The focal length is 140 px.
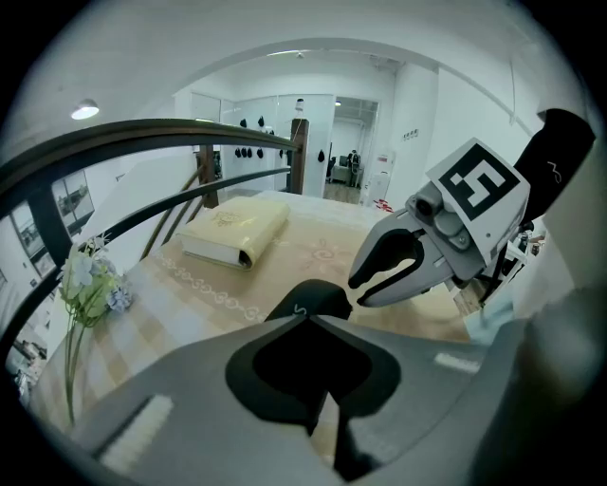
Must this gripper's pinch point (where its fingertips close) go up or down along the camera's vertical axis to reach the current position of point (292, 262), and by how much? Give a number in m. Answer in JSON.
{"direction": "up", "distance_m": 0.024}

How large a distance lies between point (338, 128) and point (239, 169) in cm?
330.2

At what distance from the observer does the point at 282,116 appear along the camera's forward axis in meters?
2.548

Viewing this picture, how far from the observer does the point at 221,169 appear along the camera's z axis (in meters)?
3.259

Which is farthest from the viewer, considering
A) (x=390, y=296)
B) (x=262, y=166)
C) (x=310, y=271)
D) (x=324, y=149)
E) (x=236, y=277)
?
(x=262, y=166)

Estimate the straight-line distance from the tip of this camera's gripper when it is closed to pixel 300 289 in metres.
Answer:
0.033

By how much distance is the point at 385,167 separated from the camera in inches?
74.88

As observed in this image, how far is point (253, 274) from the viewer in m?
0.209

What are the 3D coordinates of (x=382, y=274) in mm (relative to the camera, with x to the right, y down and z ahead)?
(138, 53, 234)

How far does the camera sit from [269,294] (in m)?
0.183

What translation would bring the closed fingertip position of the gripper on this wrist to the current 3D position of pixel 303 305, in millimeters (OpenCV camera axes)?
(-9, 3, 17)

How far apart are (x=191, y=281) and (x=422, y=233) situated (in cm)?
30.7

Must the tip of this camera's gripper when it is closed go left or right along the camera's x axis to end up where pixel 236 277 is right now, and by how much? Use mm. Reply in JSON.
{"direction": "left", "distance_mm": 110}

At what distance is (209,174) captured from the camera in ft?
5.614

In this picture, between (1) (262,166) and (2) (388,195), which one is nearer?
(2) (388,195)

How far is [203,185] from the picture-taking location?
0.430m

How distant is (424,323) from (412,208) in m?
0.162

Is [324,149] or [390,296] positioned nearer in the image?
[390,296]

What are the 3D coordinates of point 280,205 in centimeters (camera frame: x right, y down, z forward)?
(-6.2, -10.0, 34.8)

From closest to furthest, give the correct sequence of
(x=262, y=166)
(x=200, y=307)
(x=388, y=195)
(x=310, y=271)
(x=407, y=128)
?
(x=200, y=307)
(x=310, y=271)
(x=407, y=128)
(x=388, y=195)
(x=262, y=166)

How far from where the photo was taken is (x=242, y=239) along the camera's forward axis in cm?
20.7

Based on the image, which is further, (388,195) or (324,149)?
(324,149)

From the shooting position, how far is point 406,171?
4.712 ft

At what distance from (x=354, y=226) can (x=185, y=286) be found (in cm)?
39.8

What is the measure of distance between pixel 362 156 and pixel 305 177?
2.161 metres

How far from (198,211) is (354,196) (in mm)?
3735

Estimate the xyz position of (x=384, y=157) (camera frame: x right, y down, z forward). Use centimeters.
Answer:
(123.0, -136.7, 184.2)
